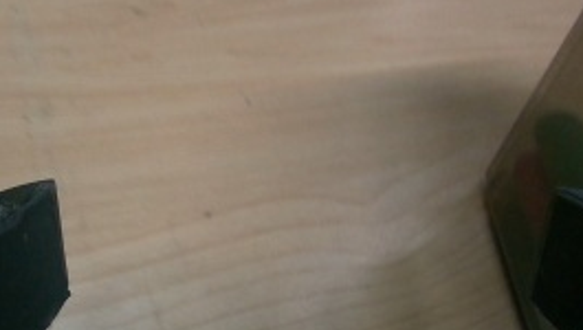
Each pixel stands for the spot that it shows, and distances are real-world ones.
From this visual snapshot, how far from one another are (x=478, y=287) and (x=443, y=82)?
0.13 meters

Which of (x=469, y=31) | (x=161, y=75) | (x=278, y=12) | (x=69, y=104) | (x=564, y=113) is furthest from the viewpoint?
(x=469, y=31)

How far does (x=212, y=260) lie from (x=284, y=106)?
94 millimetres

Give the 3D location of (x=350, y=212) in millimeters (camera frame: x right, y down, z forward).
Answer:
(24, 20, 200)

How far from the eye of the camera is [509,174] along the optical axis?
7.97 inches

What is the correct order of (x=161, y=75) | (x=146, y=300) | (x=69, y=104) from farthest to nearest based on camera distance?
(x=161, y=75), (x=69, y=104), (x=146, y=300)

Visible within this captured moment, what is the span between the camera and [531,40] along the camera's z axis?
332mm

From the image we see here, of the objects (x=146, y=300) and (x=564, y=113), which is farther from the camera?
(x=564, y=113)

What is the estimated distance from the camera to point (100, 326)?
14.6 centimetres

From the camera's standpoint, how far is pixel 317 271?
0.18 metres

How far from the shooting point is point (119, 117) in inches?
8.26

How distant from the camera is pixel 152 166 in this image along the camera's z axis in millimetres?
195

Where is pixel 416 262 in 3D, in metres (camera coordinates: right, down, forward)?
(0.049, 0.038, 0.189)

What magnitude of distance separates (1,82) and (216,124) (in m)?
0.10

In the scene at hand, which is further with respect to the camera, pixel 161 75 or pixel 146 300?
pixel 161 75

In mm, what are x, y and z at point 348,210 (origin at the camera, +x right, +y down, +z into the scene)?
(23, 19, 201)

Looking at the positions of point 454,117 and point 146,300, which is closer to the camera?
point 146,300

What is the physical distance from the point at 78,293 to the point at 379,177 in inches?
5.24

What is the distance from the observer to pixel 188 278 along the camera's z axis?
164 millimetres

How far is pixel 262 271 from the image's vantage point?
172 mm

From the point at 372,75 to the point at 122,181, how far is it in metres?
0.15

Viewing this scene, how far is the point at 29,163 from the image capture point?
183 millimetres

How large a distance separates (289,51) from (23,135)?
0.472ft
